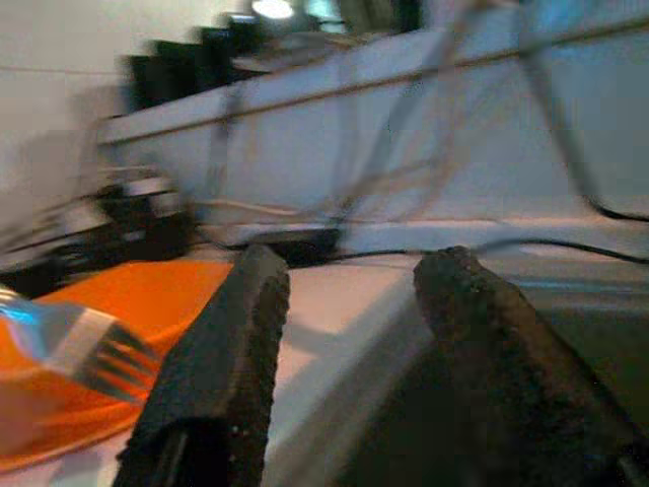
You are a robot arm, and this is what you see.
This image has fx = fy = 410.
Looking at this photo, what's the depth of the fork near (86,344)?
7.6 inches

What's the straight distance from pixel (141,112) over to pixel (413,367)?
24.9 inches

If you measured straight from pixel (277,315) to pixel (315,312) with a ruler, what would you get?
11.9 inches

